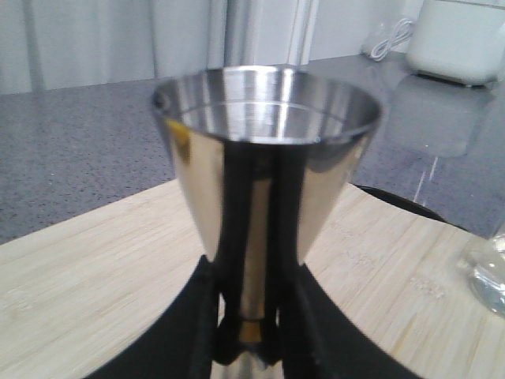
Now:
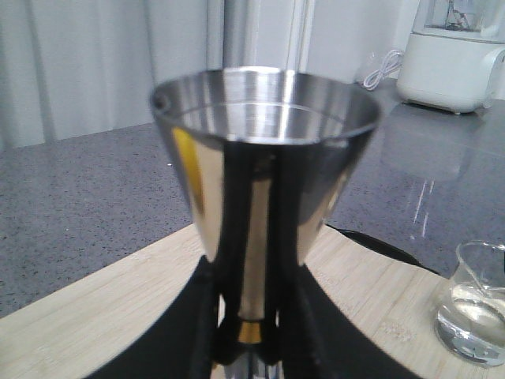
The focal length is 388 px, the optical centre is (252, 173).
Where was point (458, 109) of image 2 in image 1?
[469, 81]
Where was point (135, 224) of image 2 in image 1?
[129, 173]
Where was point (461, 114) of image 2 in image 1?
[472, 87]
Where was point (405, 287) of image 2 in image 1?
[433, 242]
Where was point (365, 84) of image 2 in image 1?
[373, 55]
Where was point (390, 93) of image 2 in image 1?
[398, 65]
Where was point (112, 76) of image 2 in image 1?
[106, 23]
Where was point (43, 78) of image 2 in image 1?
[30, 20]
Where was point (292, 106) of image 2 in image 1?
moved
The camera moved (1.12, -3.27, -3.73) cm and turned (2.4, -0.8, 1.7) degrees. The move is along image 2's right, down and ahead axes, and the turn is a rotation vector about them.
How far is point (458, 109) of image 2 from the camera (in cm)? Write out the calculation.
Match in image 1: (469, 81)
Lens distortion: small
With the camera's turn undone = (469, 81) rotated by (-2.4, 0.8, -1.7) degrees = (471, 91)
Parallax in y = 91 - 109 = -18 px
Pixels from centre = 91 - 173 = -82 px
Depth = (focal length * move down - pixels from centre * move ahead) / parallax = (388 * (-3.27) - (-82) * (-3.73)) / (-18) = (-1268.76 - 305.86) / (-18) = -1574.62 / (-18) = 87.5 cm
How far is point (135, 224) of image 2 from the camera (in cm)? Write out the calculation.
Match in image 1: (129, 173)
Lens distortion: small
With the camera's turn undone = (129, 173) rotated by (-2.4, 0.8, -1.7) degrees = (135, 193)
Parallax in y = 193 - 224 = -31 px
Pixels from centre = 193 - 173 = 20 px
Depth = (focal length * move down - pixels from centre * move ahead) / parallax = (388 * (-3.27) - 20 * (-3.73)) / (-31) = (-1268.76 - (-74.6)) / (-31) = -1194.16 / (-31) = 38.5 cm
